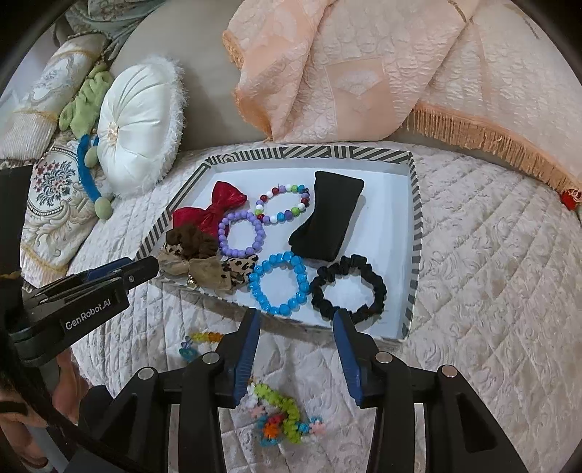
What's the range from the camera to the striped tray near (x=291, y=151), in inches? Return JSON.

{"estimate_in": 11.6}

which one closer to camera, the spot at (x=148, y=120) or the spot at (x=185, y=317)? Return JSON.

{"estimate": "spot at (x=185, y=317)"}

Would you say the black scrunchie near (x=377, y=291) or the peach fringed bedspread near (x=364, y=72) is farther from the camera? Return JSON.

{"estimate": "peach fringed bedspread"}

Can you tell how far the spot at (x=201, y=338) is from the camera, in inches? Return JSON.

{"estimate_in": 7.8}

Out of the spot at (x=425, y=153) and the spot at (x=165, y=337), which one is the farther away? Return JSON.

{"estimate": "spot at (x=425, y=153)"}

